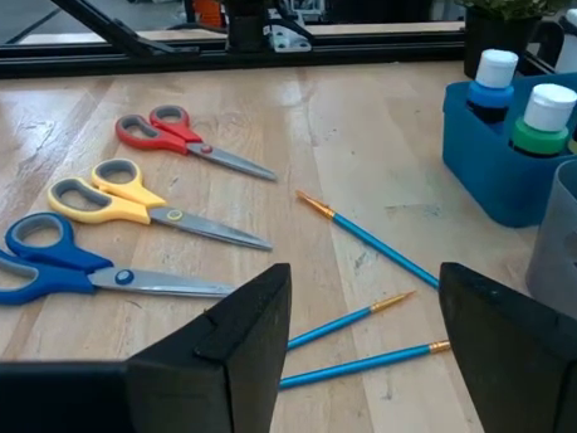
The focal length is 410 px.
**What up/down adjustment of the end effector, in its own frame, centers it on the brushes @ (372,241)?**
6.7 cm down

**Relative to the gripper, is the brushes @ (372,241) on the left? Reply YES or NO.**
NO

